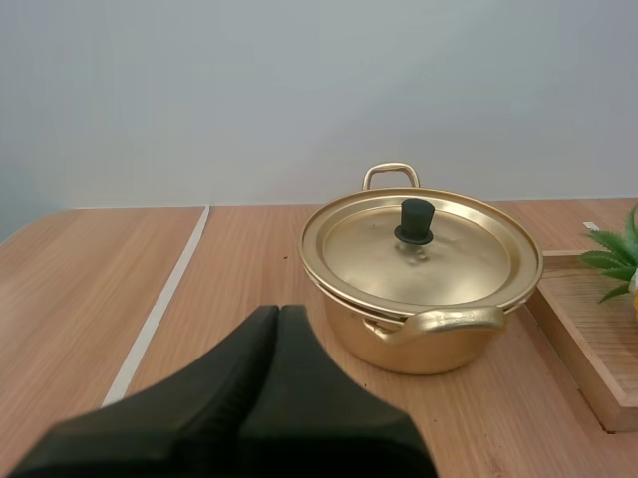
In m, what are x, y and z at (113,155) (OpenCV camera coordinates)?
(-0.258, -0.100, 0.467)

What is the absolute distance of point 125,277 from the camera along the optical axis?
1.238 feet

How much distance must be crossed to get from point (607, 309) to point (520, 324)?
74 millimetres

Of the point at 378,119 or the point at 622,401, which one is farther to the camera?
the point at 378,119

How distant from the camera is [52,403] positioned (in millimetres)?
257

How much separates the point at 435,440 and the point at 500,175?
13.98 inches

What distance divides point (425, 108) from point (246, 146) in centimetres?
21.2

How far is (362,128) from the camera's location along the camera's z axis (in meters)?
0.45

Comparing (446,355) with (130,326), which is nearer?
(446,355)

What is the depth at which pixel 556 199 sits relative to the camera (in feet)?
1.65

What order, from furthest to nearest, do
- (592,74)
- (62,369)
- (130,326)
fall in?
(592,74)
(130,326)
(62,369)

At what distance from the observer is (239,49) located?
0.41 meters

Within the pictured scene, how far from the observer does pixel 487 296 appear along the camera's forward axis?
9.41 inches

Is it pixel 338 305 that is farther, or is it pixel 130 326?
pixel 130 326

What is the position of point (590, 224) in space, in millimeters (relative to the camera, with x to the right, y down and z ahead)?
(316, -16, 458)

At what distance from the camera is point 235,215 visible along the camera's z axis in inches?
19.05

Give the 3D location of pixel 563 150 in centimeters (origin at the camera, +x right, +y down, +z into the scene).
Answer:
(28.8, -10.6, 46.6)

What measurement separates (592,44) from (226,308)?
0.46m

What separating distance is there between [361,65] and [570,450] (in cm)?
37.9

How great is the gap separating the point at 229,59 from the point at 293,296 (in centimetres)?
26.0

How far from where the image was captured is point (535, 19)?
1.284 ft

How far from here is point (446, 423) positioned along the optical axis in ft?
0.80

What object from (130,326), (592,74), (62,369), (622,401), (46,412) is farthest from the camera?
(592,74)
